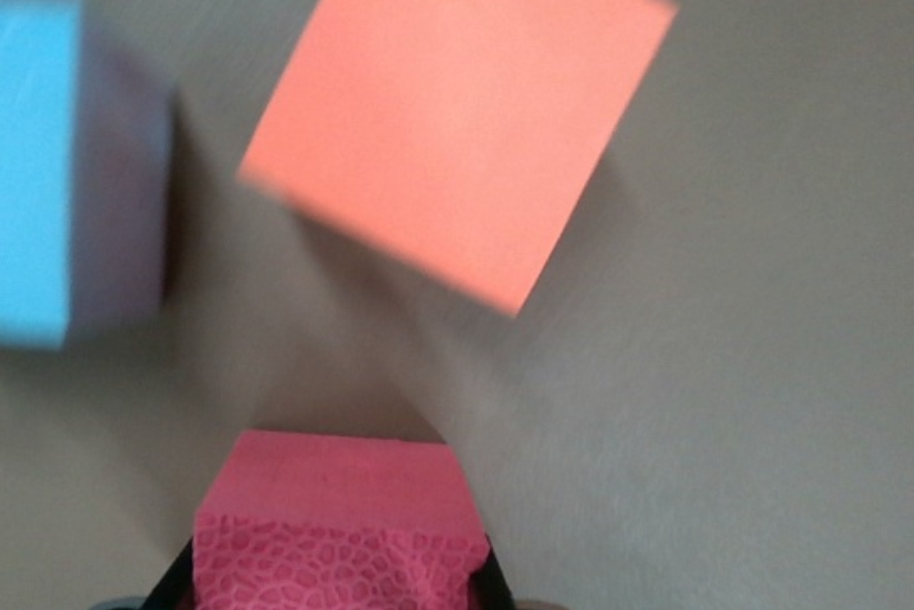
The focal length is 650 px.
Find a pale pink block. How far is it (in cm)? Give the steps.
Pixel: (339, 545)
Edge pixels: (198, 583), (465, 595)
Size in pixels = sqrt((465 - 198)^2 + (595 - 583)^2) = 267 px
True size: about 5.3 cm
Distance = focal length * true size / size in pixels = 650 * 5.3 / 267 = 12.9 cm
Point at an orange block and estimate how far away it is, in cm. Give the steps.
Pixel: (467, 68)
Edge pixels: (313, 16), (598, 158)
Size in pixels = sqrt((598 - 313)^2 + (158 - 16)^2) = 318 px
True size: about 5.8 cm
Distance = focal length * true size / size in pixels = 650 * 5.8 / 318 = 11.9 cm
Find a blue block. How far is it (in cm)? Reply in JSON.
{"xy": [2, 132], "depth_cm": 12.0}
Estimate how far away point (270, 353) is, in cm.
18.5
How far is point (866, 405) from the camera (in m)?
0.191
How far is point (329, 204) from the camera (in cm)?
12.2
